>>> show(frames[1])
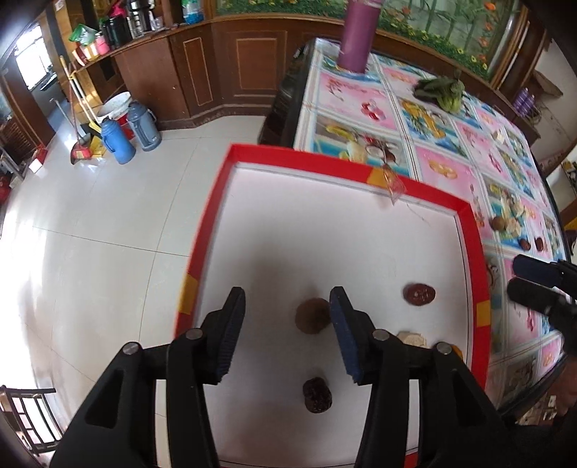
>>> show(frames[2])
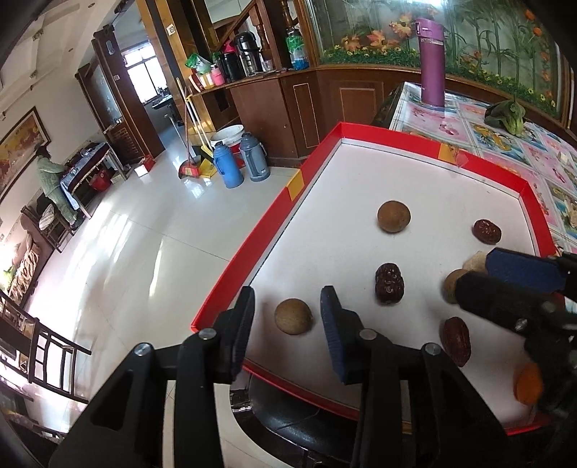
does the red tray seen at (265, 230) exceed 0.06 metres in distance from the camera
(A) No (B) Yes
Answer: B
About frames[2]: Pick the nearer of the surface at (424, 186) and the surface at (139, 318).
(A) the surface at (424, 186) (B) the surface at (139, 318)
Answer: A
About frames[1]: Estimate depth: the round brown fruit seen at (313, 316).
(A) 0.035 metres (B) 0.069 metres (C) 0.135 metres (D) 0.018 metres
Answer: C
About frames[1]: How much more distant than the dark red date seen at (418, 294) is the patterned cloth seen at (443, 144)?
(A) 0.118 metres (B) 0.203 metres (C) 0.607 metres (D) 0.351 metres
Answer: A
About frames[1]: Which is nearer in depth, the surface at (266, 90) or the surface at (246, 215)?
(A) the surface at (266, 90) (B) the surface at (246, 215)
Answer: B
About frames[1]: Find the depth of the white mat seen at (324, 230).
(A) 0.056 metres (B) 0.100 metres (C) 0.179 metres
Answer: C
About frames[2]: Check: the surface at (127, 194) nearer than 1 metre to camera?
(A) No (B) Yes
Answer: A
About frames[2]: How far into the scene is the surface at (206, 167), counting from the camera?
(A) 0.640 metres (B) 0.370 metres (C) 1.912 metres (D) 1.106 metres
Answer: C
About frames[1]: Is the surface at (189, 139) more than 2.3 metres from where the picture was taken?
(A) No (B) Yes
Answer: A
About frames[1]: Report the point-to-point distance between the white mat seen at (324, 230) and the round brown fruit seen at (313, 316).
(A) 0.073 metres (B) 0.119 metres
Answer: A
